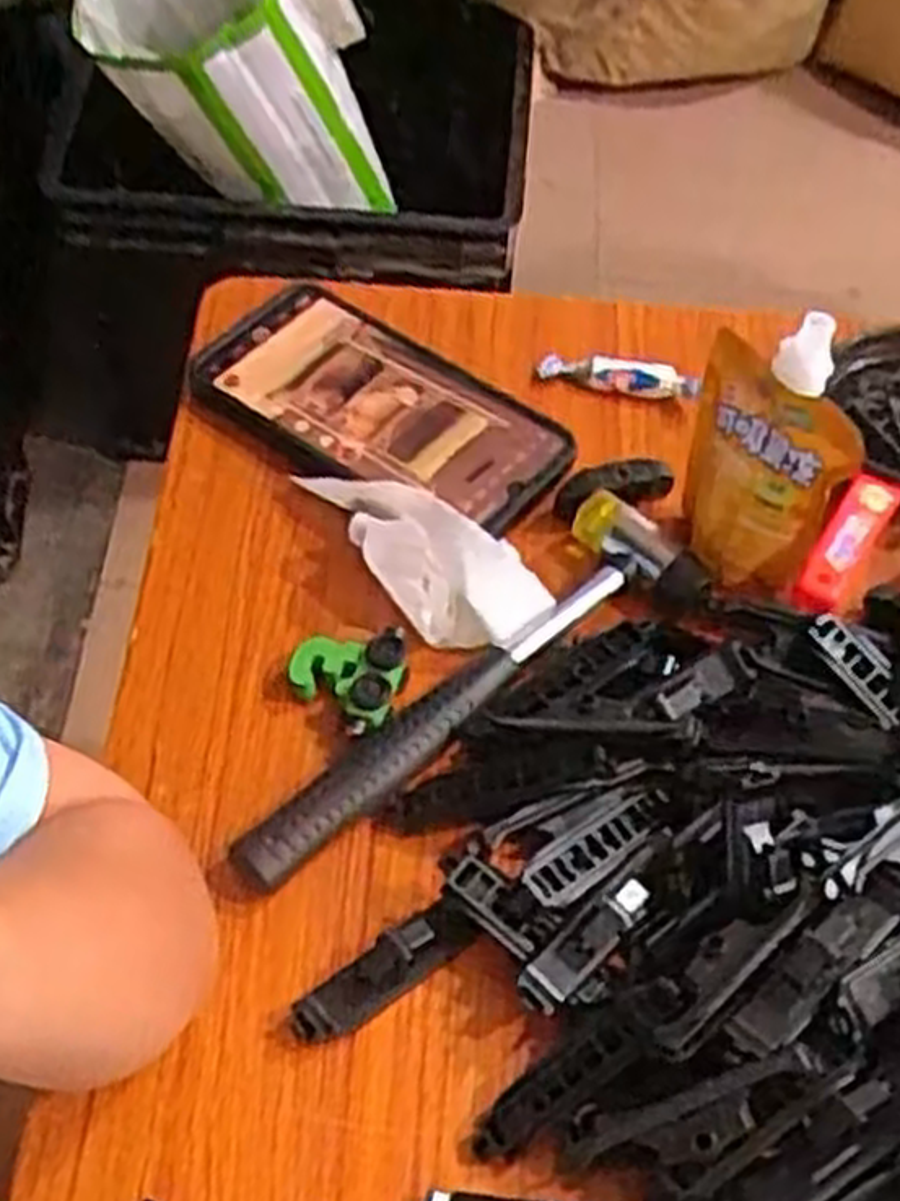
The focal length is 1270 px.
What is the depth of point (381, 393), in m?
0.535
